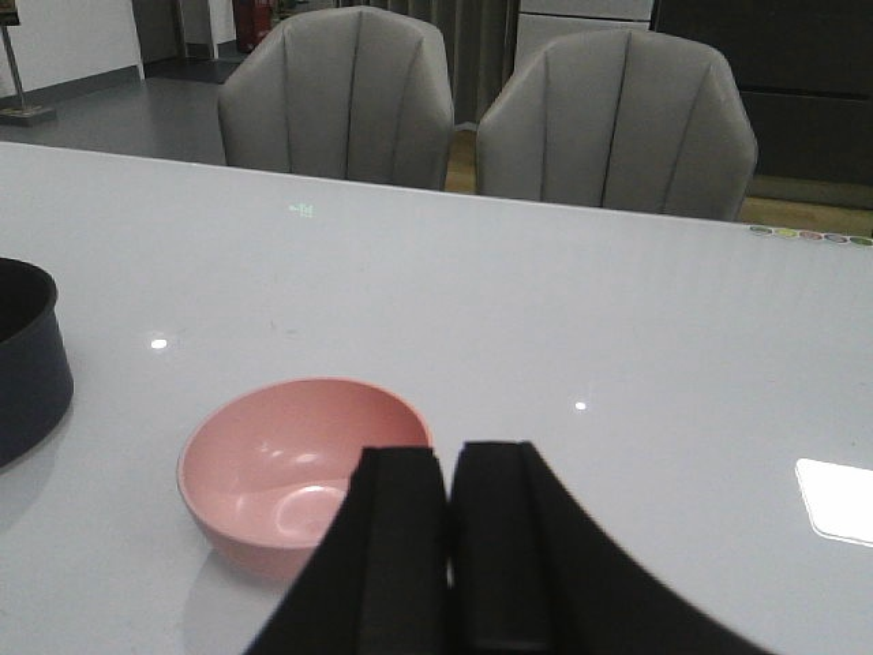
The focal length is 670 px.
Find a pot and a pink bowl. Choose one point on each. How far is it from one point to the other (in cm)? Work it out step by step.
Pot: pixel (30, 359), depth ≈ 41.2 cm
Pink bowl: pixel (303, 471), depth ≈ 41.0 cm
Offset across the image ≈ 17.9 cm
Depth offset = 41.2 - 41.0 = 0.2 cm
Distance = √(offset across the image² + depth offset²) = √(17.9² + 0.2²) = 17.9 cm
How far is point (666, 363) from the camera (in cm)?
55.5
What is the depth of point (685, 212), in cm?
119.4
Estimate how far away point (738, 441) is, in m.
0.47
